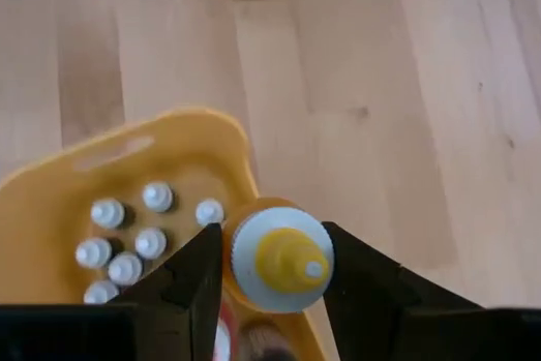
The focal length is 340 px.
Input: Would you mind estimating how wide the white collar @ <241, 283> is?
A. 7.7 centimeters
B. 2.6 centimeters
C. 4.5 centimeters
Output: B. 2.6 centimeters
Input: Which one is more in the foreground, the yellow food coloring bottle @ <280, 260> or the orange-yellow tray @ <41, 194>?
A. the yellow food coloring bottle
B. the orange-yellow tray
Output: A. the yellow food coloring bottle
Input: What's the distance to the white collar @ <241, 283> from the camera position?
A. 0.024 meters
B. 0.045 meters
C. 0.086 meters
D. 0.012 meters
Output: C. 0.086 meters
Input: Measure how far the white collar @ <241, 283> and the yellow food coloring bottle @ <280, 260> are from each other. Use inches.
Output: 0.5 inches.
